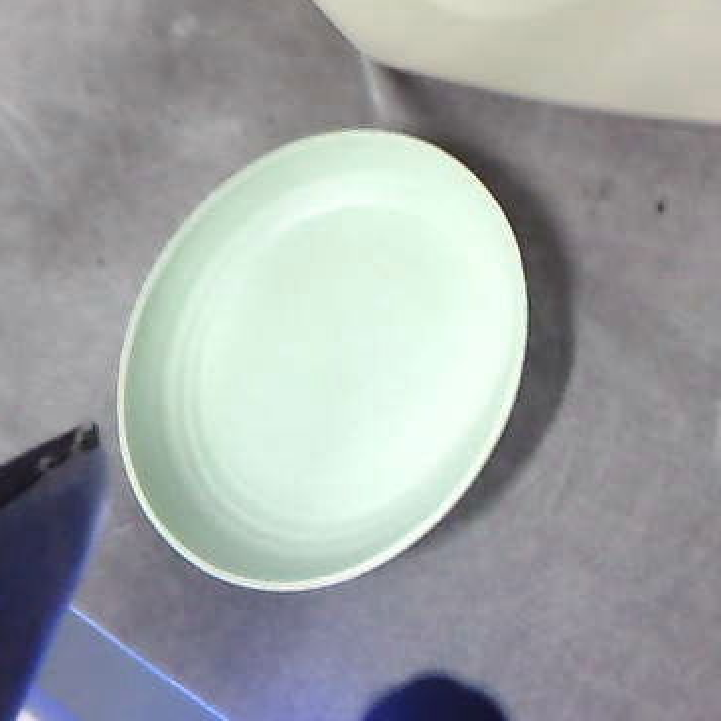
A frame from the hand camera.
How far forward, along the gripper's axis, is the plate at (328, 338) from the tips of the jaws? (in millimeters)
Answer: 241 mm
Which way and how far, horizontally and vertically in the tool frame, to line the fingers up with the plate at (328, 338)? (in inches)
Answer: left: 1.6 in and down: 3.8 in
